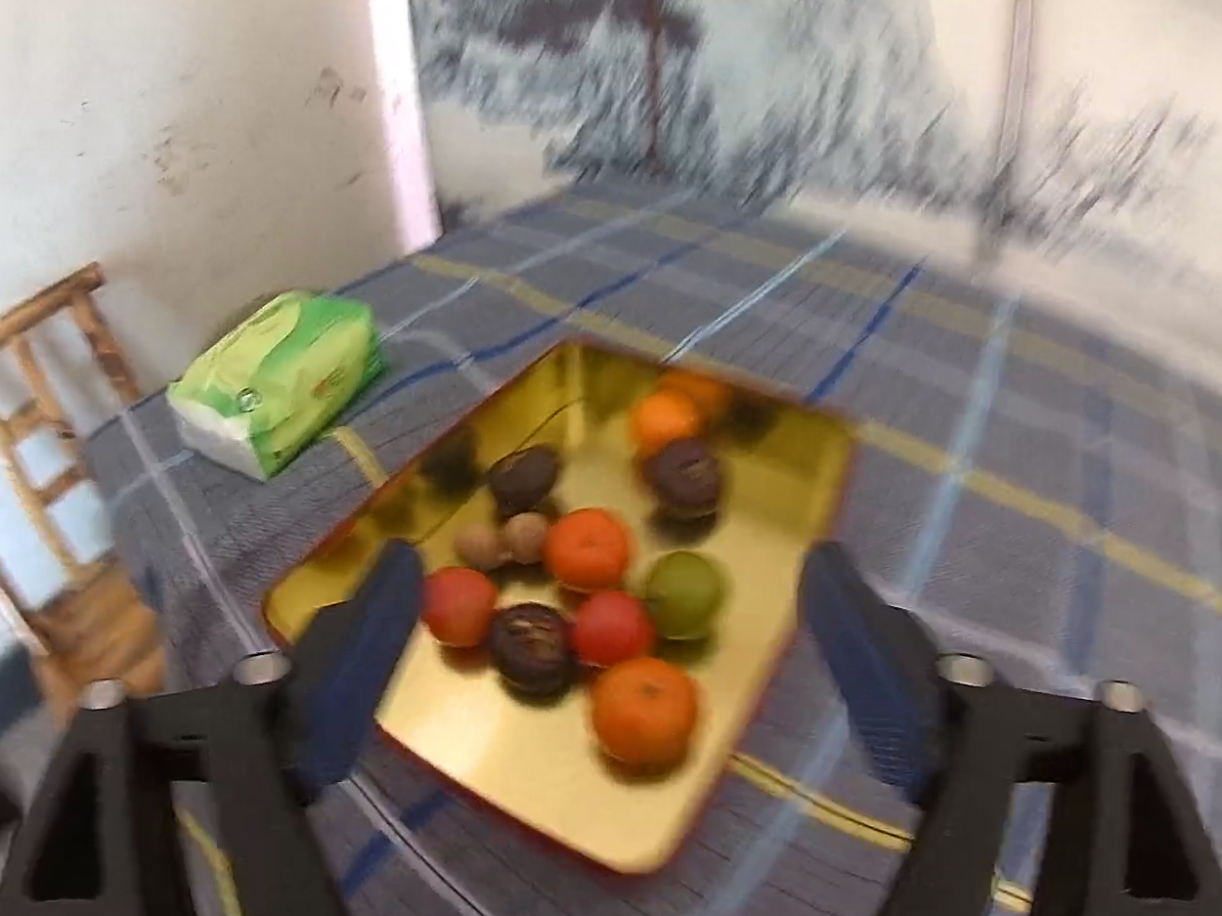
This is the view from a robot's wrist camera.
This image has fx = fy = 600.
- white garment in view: 0
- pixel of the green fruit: (684, 593)
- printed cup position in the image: Not in view
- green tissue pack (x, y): (277, 383)
